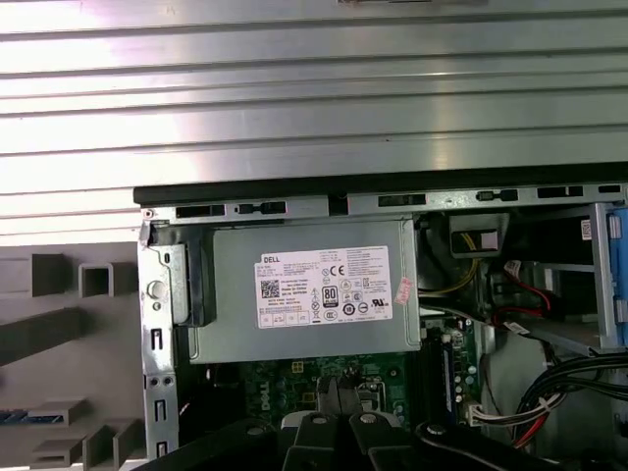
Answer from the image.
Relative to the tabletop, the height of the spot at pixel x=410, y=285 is 0.154 meters.
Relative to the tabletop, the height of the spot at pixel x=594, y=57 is 0.000 meters.
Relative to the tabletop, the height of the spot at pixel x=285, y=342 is 0.153 meters.
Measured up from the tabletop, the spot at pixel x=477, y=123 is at 0.000 meters.
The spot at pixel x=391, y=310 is 0.154 meters above the tabletop.
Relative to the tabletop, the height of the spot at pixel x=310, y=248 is 0.154 meters.
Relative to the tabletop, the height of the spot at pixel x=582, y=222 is 0.143 meters.
